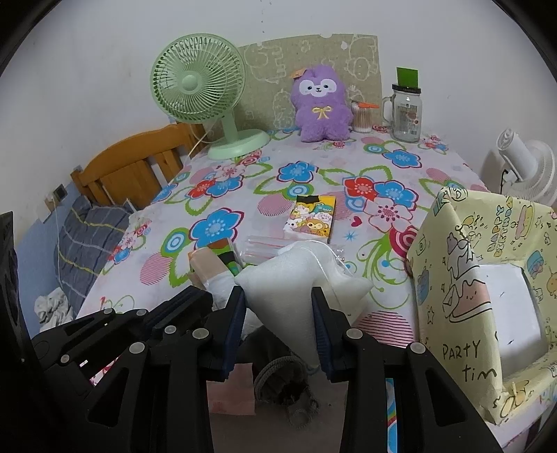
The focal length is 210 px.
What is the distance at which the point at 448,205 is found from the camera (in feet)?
0.36

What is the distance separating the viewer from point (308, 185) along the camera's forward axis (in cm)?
33.2

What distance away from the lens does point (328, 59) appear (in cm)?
40.8

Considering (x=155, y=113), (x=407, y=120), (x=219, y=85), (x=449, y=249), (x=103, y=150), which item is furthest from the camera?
(x=103, y=150)

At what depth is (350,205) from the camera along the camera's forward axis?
27.9 centimetres

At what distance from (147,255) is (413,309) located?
0.35m

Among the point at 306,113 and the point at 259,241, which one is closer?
the point at 259,241

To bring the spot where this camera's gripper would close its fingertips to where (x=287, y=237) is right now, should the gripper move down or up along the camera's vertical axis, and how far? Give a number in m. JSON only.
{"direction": "up", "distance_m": 0.038}

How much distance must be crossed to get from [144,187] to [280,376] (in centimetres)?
93.9

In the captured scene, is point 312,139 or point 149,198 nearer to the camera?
point 312,139

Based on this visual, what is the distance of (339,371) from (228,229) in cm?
25.4

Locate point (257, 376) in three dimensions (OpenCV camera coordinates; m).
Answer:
(-0.013, 0.090, 0.119)

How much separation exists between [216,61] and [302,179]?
292mm

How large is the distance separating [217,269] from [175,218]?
0.689 ft

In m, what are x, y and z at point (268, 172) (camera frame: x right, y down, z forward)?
(-0.015, -0.125, 0.391)

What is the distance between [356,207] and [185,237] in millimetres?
250

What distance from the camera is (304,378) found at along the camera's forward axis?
0.12m

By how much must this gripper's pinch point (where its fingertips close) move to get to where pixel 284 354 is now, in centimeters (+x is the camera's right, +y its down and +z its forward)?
(0.4, 4.6, 0.7)

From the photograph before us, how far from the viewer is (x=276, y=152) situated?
0.45 m

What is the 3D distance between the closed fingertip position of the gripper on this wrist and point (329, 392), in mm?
92

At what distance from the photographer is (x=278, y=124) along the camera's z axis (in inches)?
22.80

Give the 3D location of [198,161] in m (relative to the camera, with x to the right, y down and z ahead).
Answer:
(-0.211, -0.208, 0.526)

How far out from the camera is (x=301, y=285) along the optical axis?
115mm

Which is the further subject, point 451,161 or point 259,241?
point 451,161

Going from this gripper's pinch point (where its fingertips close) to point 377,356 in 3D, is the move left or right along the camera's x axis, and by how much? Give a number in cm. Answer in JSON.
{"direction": "right", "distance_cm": 3.5}

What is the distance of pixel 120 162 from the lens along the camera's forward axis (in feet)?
2.29

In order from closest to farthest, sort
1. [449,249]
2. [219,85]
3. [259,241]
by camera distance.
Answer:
[449,249]
[259,241]
[219,85]
